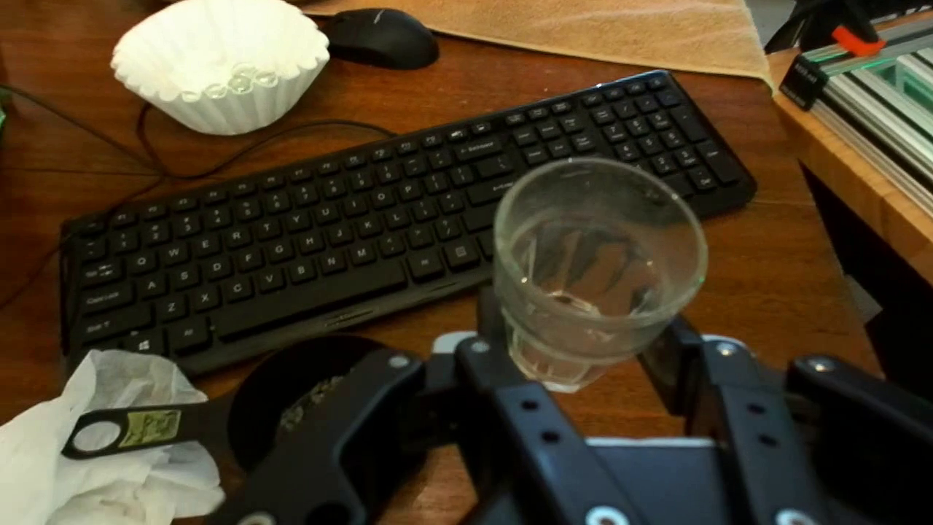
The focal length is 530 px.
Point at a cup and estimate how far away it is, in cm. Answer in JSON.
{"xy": [600, 243], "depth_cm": 16.1}
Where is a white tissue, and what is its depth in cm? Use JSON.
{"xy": [154, 485], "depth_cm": 25.5}
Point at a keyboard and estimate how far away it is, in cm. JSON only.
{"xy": [244, 265], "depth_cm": 32.7}
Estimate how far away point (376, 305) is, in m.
0.321
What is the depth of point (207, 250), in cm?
33.2
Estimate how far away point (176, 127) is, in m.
0.426
